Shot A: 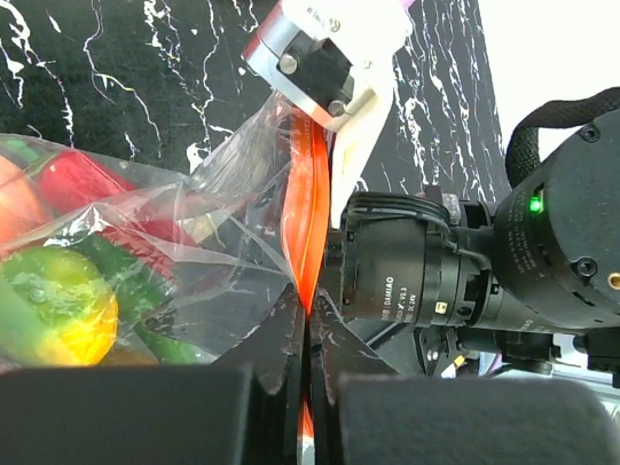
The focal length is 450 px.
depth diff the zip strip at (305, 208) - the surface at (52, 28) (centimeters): -14.5
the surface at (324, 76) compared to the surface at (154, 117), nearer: surface at (324, 76)
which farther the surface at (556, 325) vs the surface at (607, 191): surface at (556, 325)
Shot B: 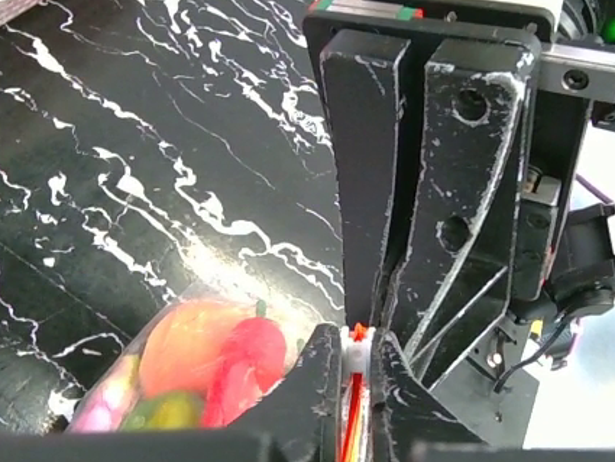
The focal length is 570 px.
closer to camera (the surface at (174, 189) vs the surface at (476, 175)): surface at (476, 175)
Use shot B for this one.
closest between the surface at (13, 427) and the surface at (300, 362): surface at (300, 362)
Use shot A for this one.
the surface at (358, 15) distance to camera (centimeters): 13.6
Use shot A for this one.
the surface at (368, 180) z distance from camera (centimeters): 49.1
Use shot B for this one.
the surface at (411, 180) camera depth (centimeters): 14.8
